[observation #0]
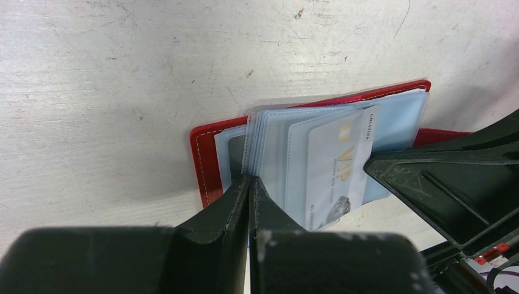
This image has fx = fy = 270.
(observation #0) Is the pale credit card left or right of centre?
right
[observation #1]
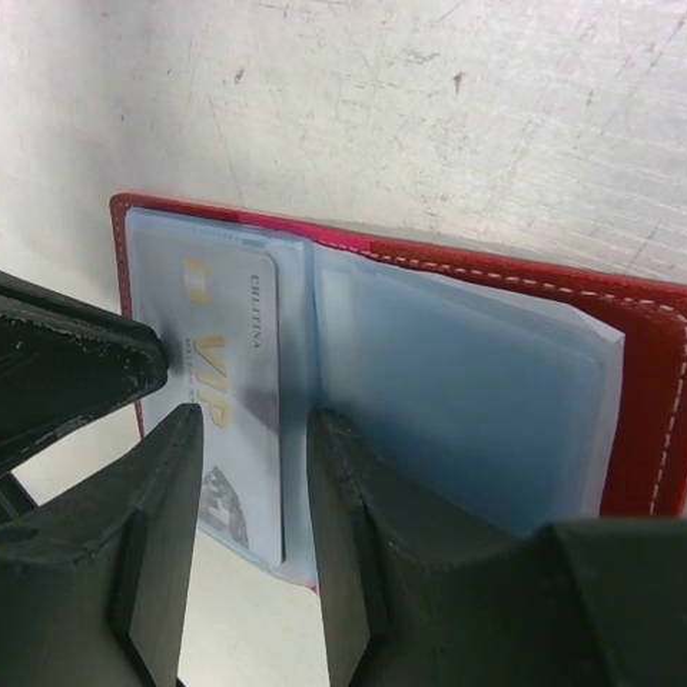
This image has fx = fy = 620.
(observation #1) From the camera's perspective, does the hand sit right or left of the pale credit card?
right
